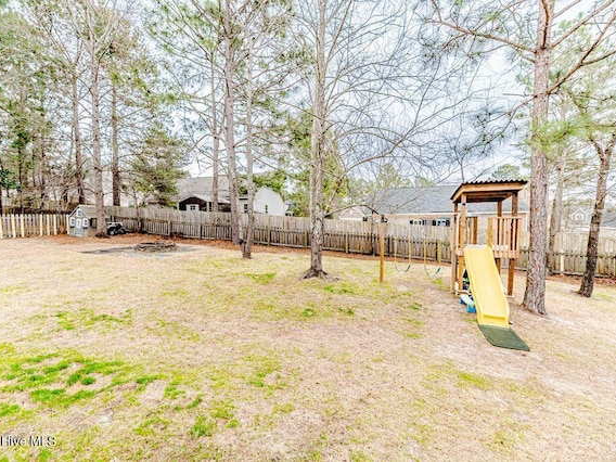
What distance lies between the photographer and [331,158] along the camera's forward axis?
6.79 m

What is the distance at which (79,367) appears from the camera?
268 cm

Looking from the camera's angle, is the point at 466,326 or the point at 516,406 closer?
the point at 516,406

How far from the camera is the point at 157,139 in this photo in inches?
531

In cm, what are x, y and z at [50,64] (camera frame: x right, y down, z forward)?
(-1116, -721, 1176)

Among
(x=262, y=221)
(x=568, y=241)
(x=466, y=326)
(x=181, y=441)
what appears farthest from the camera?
(x=262, y=221)

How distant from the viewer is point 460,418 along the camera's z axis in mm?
2317

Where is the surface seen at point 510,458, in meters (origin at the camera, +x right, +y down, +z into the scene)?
(1.39, 1.56, 1.94)

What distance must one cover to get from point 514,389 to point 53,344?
195 inches

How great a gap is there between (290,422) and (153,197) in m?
19.2

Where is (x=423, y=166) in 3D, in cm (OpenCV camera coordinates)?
(230, -130, 561)

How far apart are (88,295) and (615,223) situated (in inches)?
1357

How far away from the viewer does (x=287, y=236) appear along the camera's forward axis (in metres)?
12.5

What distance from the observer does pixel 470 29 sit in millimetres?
5016

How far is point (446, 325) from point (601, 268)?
858 cm

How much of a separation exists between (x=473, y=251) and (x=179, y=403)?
5819 mm

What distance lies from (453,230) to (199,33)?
8029mm

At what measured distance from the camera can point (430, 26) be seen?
5158mm

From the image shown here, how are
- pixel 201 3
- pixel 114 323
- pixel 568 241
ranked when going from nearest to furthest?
pixel 114 323 → pixel 201 3 → pixel 568 241

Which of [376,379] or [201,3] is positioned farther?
[201,3]

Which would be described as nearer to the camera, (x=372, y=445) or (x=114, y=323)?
(x=372, y=445)

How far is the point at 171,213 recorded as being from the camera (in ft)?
45.7

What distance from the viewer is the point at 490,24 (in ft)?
16.5
